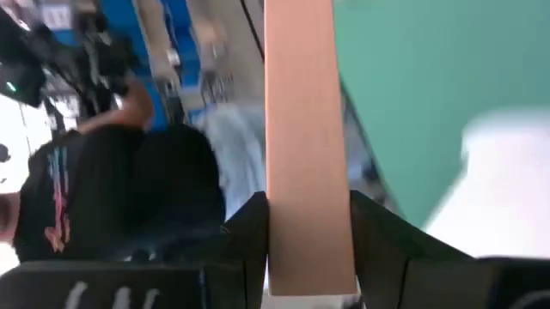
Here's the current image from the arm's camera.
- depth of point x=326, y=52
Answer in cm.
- Estimated at 10.5 cm.
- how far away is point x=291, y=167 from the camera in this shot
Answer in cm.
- Depth: 9.6 cm.
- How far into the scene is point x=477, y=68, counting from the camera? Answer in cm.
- The camera is 18.7 cm from point x=477, y=68.
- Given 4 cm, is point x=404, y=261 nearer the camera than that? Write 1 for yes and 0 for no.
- 0
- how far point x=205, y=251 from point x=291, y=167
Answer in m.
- approx 0.044 m
